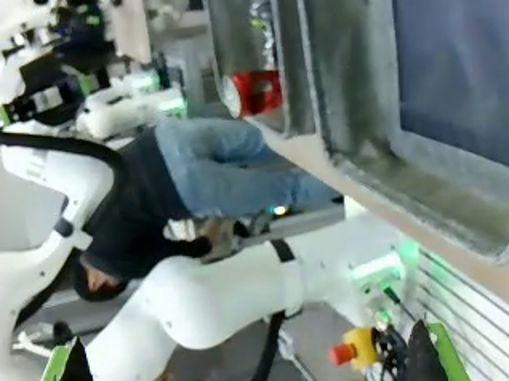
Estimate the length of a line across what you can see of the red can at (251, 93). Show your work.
True size ≈ 5.2 cm
Edge pixels: (247, 71), (256, 115)
Apparent size = √((256 − 247)² + (115 − 71)²) = 45 px
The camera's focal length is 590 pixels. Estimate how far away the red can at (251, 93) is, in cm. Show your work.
Depth = focal length × true size ÷ apparent size = 590 × 5.2 ÷ 45 = 68.2 cm
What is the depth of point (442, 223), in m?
0.414
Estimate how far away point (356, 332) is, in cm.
104.7
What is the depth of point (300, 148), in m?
0.866
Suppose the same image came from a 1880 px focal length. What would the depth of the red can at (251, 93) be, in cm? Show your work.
Depth = focal length × true size ÷ apparent size = 1880 × 5.2 ÷ 45 = 217.2 cm
